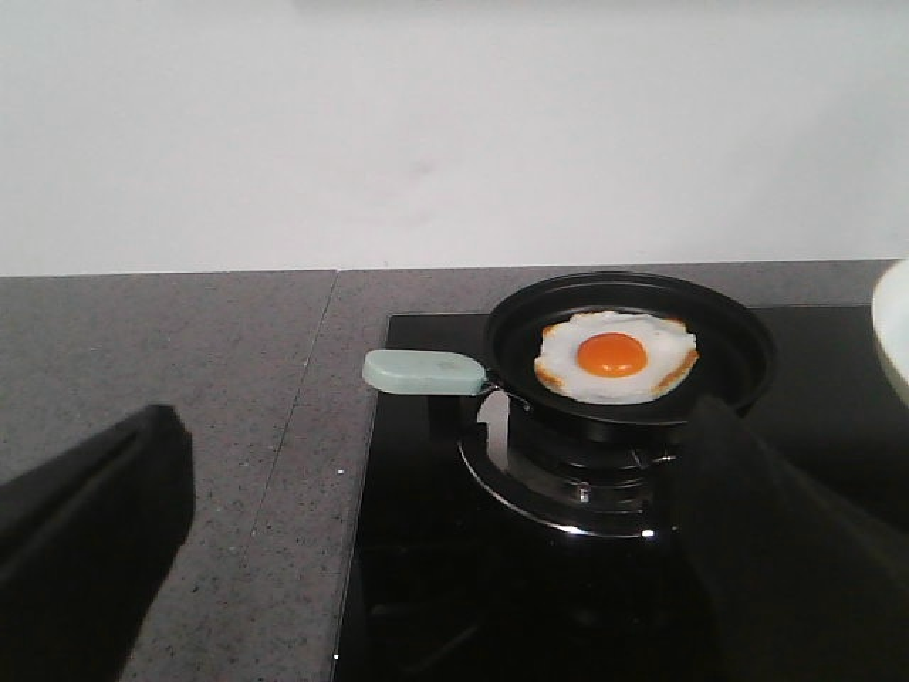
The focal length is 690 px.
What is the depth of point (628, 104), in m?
0.620
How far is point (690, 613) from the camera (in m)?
0.344
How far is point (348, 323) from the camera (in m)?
0.608
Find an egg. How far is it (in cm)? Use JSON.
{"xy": [607, 355], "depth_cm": 40.9}
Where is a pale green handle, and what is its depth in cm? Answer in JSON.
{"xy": [405, 372], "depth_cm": 33.1}
